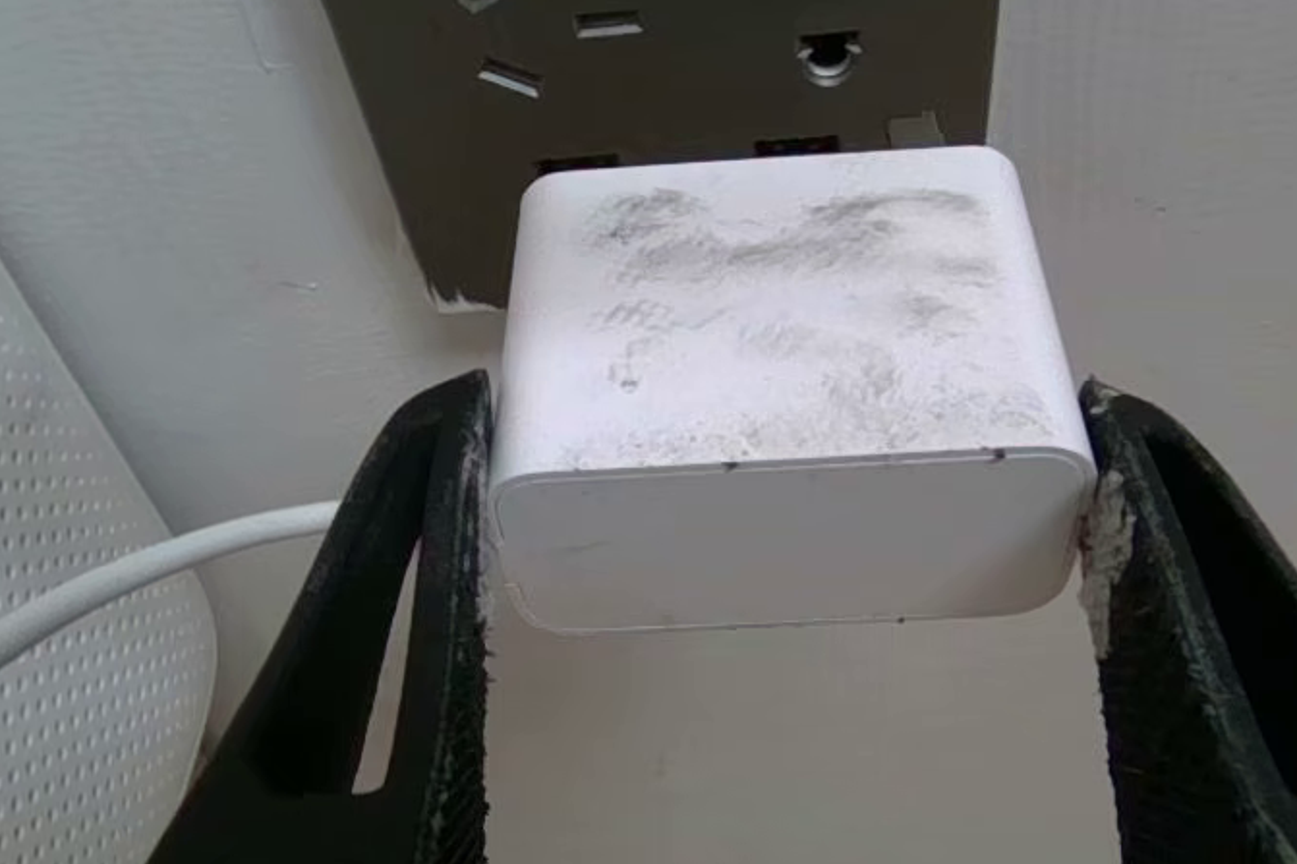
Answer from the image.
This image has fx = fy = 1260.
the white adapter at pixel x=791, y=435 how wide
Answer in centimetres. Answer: 5.7
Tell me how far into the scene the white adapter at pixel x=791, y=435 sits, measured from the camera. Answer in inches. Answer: 4.8
